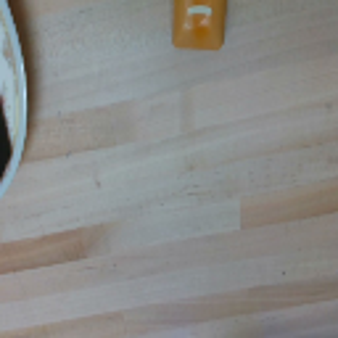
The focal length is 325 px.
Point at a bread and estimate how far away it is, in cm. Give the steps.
Location: (199, 22)
Endpoints: (173, 25), (222, 25)
Size in pixels = 222 - 173 = 49 px
Physical size ≈ 4.4 cm
Depth = focal length × physical size / size in pixels = 325 × 4.4 / 49 = 29.2 cm
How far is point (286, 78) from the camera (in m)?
0.320
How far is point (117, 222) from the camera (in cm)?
37.4
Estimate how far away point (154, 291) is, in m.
0.408
